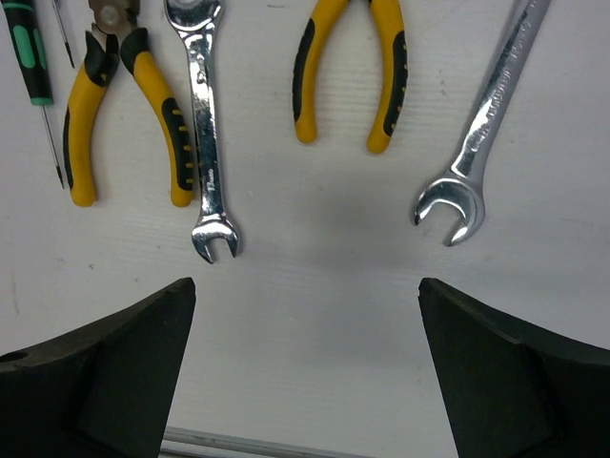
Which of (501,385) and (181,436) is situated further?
(181,436)

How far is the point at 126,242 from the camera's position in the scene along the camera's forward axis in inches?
9.23

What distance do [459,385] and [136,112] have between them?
21.2cm

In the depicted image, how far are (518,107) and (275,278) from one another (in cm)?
16.3

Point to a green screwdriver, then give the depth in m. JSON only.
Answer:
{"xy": [29, 57], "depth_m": 0.204}

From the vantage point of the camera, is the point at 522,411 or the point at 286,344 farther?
the point at 286,344

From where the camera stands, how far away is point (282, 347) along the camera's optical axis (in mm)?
239

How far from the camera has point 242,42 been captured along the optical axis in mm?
201

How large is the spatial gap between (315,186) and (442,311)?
0.367 ft

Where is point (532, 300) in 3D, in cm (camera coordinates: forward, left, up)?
(21.4, -12.8, -3.9)

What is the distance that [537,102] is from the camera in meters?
0.191

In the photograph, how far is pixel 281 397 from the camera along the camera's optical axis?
0.247 metres

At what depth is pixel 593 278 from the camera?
207 mm

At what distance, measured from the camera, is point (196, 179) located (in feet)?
0.719

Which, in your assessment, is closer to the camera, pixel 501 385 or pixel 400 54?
pixel 501 385

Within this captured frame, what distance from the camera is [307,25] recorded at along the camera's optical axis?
18.7cm

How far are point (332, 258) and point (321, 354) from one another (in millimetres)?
64

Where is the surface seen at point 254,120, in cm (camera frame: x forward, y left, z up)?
(20.9, 3.0, 6.2)
